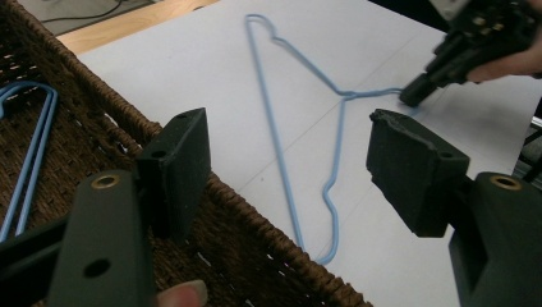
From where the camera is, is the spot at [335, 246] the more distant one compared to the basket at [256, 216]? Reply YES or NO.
YES

